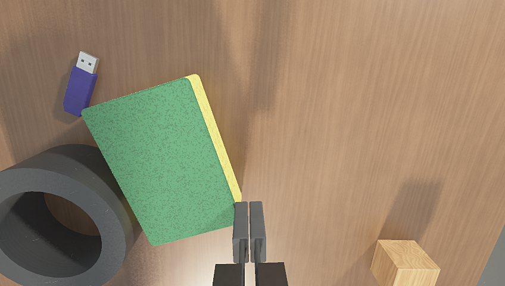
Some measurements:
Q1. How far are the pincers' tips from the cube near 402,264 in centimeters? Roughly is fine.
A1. ~15 cm

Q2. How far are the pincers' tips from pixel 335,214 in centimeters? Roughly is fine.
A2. ~10 cm

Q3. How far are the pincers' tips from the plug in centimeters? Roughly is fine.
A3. ~16 cm

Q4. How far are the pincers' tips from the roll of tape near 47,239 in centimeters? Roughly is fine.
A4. ~18 cm

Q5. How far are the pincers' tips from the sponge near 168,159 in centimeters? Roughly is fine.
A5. ~7 cm

